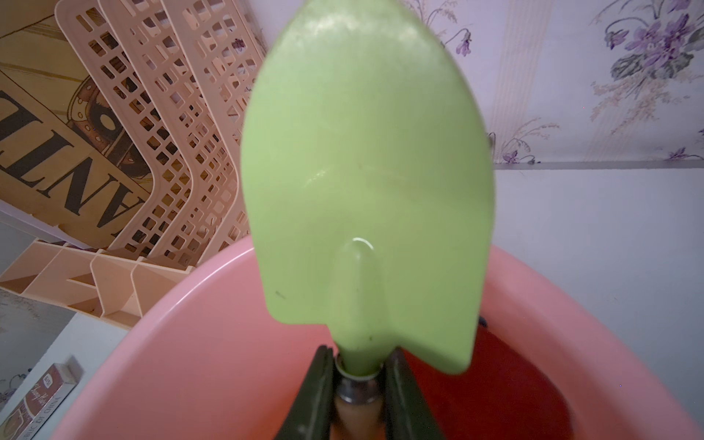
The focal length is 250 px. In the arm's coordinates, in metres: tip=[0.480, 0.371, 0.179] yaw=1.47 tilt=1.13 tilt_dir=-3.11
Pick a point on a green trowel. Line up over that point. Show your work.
Green trowel: at (367, 179)
Spot straight below the gripper: (356, 359)
Gap right in the image ≈ 0.018 m
Gap up in the image ≈ 0.028 m
Image right, in the arm's axes = (cos(yaw), sin(yaw)) = (cos(1.47), sin(1.47)) = (0.101, 0.995)
Image up, in the arm's axes = (-sin(yaw), cos(yaw)) = (-0.995, 0.101)
Move = gap right × image right + gap up × image up = 0.018 × (0.101, 0.995) + 0.028 × (-0.995, 0.101) = (-0.026, 0.021) m
Goal = tip + move = (0.480, 0.371) + (-0.026, 0.021) = (0.454, 0.392) m
Distance to move = √((-0.026)² + 0.021²) = 0.033 m
Already lined up (within 0.02 m)? 0.033 ≥ 0.02, so no
